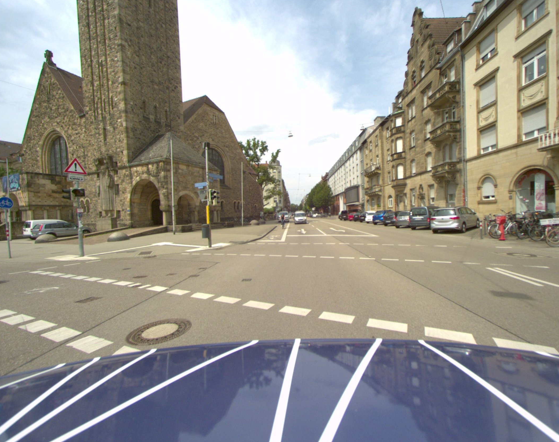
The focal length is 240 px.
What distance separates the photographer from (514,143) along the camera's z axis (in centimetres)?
1515

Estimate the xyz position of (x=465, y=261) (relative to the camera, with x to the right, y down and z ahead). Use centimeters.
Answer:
(609, 131, 735)

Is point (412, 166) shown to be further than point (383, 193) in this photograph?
No

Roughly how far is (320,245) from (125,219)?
2204 centimetres

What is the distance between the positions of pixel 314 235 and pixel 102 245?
14258 millimetres

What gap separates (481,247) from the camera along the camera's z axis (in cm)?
950

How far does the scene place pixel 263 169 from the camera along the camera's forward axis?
69.2m

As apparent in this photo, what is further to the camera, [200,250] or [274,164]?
[274,164]

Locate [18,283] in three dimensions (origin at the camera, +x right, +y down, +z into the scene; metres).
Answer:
(-7.65, 1.83, 7.76)

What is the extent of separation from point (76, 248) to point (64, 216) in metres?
18.1

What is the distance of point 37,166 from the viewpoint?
3384 centimetres

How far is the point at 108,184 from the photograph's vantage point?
25.9m

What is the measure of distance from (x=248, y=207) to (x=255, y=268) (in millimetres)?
38162

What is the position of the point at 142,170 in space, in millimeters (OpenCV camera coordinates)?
(-12894, -4809, 24062)

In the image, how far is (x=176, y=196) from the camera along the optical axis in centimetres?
2350

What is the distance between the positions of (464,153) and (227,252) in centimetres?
2164

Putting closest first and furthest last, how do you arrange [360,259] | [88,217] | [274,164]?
[360,259], [88,217], [274,164]

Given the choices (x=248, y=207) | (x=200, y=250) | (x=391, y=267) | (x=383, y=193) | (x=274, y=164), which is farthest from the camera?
(x=274, y=164)

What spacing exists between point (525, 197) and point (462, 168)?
5.77 m

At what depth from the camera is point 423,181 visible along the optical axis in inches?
1054

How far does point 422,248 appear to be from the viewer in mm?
9995

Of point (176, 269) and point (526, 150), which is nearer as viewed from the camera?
point (176, 269)

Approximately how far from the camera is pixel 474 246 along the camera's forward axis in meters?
10.0
